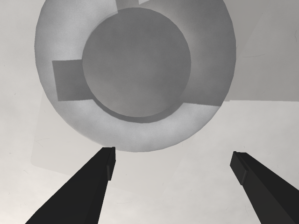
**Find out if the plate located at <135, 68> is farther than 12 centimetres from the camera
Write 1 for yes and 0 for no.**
1

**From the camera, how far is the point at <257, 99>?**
24.5 centimetres

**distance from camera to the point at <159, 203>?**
31.5 centimetres

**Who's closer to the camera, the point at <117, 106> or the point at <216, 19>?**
the point at <216, 19>

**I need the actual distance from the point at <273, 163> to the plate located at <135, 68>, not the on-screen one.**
24.7 centimetres

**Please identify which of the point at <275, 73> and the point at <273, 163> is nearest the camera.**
the point at <275, 73>

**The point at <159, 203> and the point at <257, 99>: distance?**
21.6 centimetres

